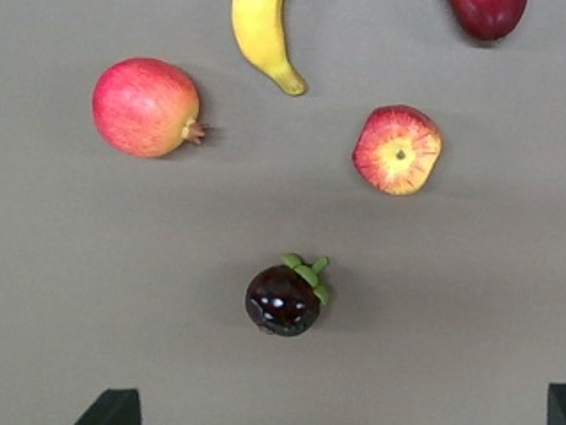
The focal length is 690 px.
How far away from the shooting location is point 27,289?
2.155ft

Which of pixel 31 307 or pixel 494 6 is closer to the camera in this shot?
pixel 494 6

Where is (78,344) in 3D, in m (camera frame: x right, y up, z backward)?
(-0.179, -0.116, -0.664)

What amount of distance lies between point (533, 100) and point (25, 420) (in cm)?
54.2

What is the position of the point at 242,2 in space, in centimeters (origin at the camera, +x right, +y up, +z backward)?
(-3.1, 16.0, -52.1)

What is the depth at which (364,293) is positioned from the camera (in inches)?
23.87

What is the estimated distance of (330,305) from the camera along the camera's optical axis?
2.016 feet

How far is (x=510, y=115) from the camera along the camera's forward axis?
1.781ft

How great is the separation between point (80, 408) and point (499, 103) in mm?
467

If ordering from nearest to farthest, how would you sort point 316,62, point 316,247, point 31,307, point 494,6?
point 494,6
point 316,62
point 316,247
point 31,307

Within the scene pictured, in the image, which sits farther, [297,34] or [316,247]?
[316,247]

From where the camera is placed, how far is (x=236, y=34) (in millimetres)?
536

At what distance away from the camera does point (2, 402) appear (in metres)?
0.693

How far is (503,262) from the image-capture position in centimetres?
57.8

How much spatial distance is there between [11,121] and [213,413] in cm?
31.2

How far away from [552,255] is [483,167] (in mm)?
99

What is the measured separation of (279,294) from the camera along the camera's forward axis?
56.4 centimetres

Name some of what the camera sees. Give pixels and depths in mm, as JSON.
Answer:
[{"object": "apple", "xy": [398, 149], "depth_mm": 507}]
